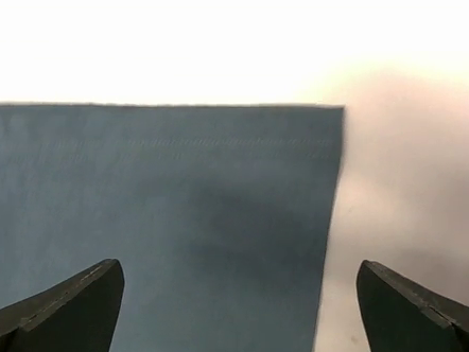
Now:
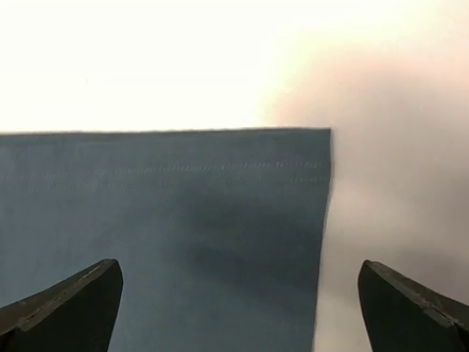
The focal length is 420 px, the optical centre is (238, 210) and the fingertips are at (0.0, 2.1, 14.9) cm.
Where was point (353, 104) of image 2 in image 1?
[366, 83]
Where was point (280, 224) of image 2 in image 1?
[289, 204]
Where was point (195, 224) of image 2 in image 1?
[204, 201]
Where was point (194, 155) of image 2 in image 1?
[207, 129]
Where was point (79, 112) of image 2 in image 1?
[92, 83]
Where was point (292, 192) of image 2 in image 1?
[303, 171]
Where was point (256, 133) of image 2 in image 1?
[270, 109]
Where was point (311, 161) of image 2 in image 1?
[323, 140]
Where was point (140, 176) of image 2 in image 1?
[152, 148]
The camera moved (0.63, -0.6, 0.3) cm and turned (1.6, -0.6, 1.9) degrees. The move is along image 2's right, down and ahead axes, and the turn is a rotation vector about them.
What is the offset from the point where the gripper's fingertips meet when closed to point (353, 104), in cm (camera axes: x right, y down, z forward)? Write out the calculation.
In image 1: (366, 83)
Lens distortion: small
Without the rotation = (366, 83) rotated by (-1.6, 0.6, -1.9) degrees = (366, 91)
Shift in x = 366 - 353 = 13 px
Pixels from centre = 366 - 238 = 128 px
Depth = (focal length * move right - pixels from centre * move ahead) / shift = (420 * 0.63 - 128 * 0.3) / 13 = (264.6 - 38.4) / 13 = 226.2 / 13 = 17.4 cm
Right of the camera = (x - centre x) * depth / focal length = (353 - 238) * 17.4 / 420 = 4.8 cm
Down from the camera = (y - centre y) * depth / focal length = (104 - 210) * 17.4 / 420 = -4.4 cm
Offset = (right, down, depth) - fingertips = (4.8, -4.4, 17.4) - (0.0, 2.1, 14.9) = (4.8, -6.5, 2.5) cm
Between the fingers? no
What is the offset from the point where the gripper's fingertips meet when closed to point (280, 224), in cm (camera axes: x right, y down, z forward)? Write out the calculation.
In image 1: (289, 204)
Lens distortion: small
Without the rotation = (289, 204) rotated by (-1.6, 0.6, -1.9) degrees = (293, 214)
Shift in x = 293 - 280 = 13 px
Pixels from centre = 293 - 238 = 55 px
Depth = (focal length * move right - pixels from centre * move ahead) / shift = (420 * 0.63 - 55 * 0.3) / 13 = (264.6 - 16.5) / 13 = 248.1 / 13 = 19.1 cm
Right of the camera = (x - centre x) * depth / focal length = (280 - 238) * 19.1 / 420 = 1.9 cm
Down from the camera = (y - centre y) * depth / focal length = (224 - 210) * 19.1 / 420 = 0.6 cm
Offset = (right, down, depth) - fingertips = (1.9, 0.6, 19.1) - (0.0, 2.1, 14.9) = (1.9, -1.5, 4.2) cm
Between the fingers? no
